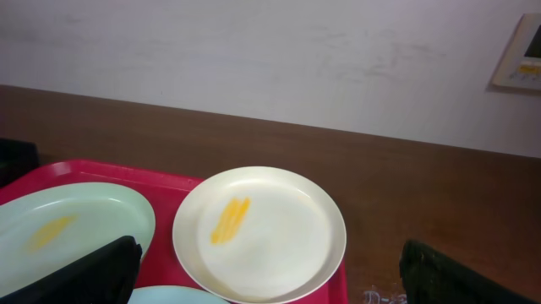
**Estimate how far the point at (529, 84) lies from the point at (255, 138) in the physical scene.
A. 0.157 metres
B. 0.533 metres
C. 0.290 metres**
B

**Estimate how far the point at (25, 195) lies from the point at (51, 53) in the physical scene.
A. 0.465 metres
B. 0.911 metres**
A

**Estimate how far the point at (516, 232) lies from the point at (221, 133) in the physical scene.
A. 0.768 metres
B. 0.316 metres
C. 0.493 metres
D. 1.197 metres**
C

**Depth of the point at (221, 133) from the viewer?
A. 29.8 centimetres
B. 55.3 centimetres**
B

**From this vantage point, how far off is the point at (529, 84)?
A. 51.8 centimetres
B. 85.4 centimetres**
A

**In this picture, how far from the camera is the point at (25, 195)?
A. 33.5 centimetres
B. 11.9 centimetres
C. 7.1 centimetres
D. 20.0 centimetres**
A

